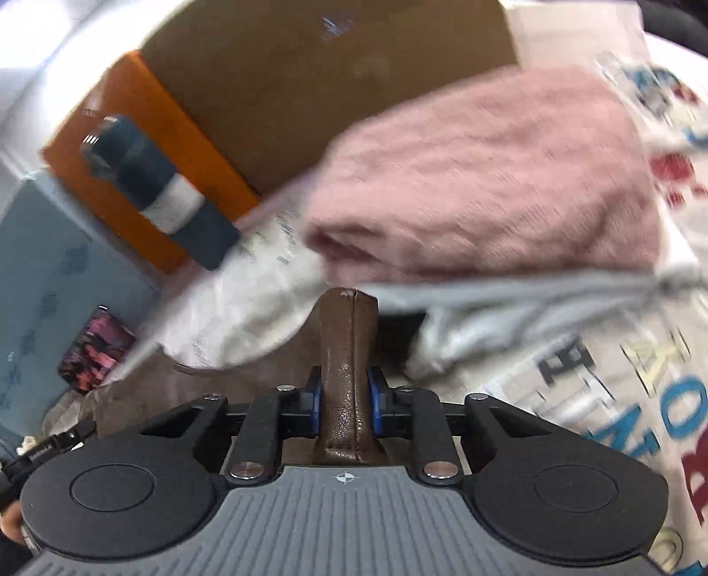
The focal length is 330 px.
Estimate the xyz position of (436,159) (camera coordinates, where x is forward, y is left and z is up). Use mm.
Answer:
(164, -49, 75)

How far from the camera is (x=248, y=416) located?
0.262 ft

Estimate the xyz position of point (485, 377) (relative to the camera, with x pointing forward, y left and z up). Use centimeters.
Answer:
(15.8, -7.2, -4.1)

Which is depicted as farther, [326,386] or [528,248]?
[528,248]

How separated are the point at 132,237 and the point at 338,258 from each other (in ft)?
1.187

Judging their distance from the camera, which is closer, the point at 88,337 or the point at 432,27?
the point at 432,27

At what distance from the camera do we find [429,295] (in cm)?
16.9

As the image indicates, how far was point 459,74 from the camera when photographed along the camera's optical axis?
12.57 inches

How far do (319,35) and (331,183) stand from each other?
0.747ft

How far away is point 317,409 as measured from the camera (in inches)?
3.79

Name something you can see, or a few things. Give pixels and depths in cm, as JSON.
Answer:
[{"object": "folded pink knit sweater", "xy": [496, 177], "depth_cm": 14.3}]

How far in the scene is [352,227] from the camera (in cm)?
16.8

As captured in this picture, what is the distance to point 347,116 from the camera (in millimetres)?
355

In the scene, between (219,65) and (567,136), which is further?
(219,65)

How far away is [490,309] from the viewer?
159mm

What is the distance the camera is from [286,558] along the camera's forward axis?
0.037 metres

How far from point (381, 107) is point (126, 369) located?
0.477 m

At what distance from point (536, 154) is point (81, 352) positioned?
0.562 m
